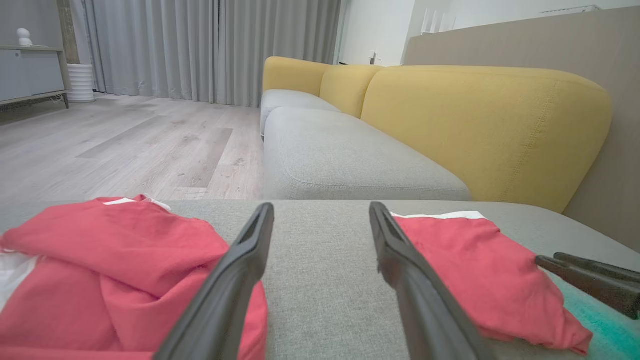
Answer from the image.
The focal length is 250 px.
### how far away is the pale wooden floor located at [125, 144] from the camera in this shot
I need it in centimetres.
Approximately 148.5 cm.

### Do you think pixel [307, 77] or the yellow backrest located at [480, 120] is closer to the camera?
The yellow backrest located at [480, 120].

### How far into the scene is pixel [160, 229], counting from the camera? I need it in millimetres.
Approximately 208 mm.

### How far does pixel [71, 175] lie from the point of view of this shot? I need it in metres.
Approximately 1.060 m.

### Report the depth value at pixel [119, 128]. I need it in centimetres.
Approximately 174.7 cm.

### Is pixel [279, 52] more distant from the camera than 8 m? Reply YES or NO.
NO.

